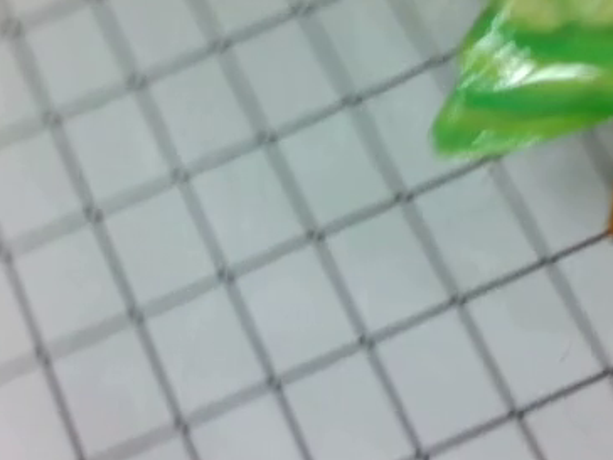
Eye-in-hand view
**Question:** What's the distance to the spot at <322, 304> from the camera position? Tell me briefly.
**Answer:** The spot at <322, 304> sits 40.1 centimeters from the camera.

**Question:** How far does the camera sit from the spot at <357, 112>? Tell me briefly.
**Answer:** From the viewpoint of this photo, the spot at <357, 112> is 41.9 centimeters away.

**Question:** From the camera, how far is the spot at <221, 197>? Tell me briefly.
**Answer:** Relative to the camera, the spot at <221, 197> sits at a depth of 41.2 centimeters.

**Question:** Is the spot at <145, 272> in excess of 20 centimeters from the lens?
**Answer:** yep

